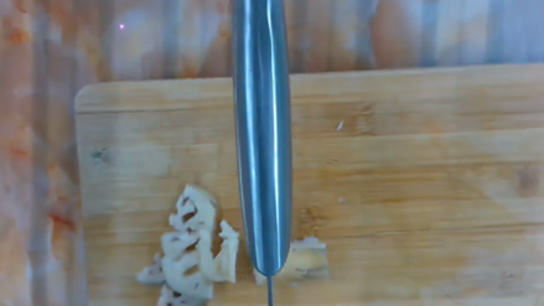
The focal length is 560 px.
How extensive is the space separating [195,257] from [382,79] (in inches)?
6.04

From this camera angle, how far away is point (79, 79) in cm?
35.6

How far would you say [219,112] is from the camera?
33.8cm

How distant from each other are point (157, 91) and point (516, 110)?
21.4cm

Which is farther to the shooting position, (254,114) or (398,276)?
(398,276)

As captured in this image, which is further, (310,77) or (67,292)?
(67,292)

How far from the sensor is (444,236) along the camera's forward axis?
0.337 m

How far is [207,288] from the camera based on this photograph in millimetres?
333

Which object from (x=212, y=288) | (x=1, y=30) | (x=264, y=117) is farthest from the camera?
(x=1, y=30)

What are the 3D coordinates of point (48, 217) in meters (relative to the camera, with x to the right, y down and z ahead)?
(-0.143, 0.041, 0.360)

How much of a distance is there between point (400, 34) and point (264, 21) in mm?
215

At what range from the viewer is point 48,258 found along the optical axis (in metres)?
0.361

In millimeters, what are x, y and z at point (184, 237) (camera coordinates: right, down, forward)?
(-53, 50, 332)

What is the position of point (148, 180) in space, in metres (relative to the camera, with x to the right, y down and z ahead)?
(-0.075, 0.017, 0.340)

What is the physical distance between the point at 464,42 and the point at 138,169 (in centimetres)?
21.5

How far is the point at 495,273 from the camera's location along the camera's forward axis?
0.337 meters

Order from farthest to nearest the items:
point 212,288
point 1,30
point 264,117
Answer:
point 1,30 → point 212,288 → point 264,117

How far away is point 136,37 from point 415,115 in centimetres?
17.8

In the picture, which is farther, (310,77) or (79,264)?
(79,264)

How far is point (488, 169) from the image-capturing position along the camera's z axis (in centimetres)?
33.5

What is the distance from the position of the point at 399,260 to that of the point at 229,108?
5.45 inches

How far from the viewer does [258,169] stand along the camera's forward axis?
15.9 centimetres

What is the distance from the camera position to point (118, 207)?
341 millimetres
